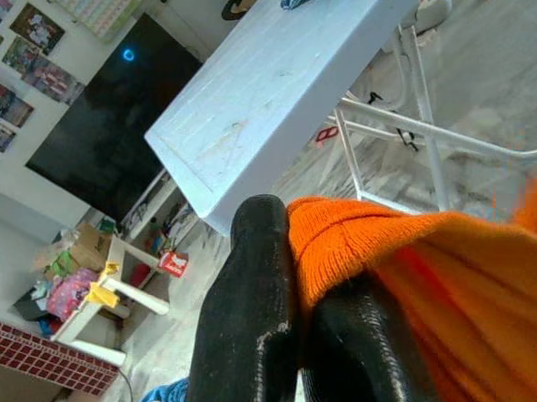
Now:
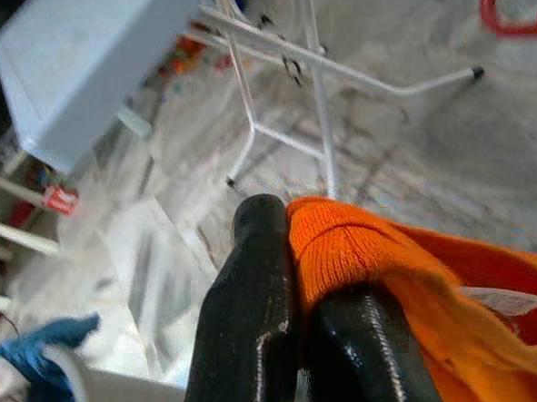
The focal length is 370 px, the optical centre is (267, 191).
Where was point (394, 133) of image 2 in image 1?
[518, 198]
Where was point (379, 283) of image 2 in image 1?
on the gripper
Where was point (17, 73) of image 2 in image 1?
[176, 154]
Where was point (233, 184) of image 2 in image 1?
hidden
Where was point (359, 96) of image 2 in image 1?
[472, 161]
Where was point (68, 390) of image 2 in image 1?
out of view
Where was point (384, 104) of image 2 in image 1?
[502, 168]
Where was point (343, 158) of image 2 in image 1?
hidden
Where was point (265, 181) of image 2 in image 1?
hidden
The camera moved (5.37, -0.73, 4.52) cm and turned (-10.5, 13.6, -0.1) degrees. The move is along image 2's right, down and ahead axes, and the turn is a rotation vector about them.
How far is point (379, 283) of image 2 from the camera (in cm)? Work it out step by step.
Match in image 1: it moves with the camera, so can't triangulate
Estimated depth ≈ 6.1 cm
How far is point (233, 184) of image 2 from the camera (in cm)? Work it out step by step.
Match in image 1: hidden, so can't triangulate
Estimated depth ≈ 120.4 cm
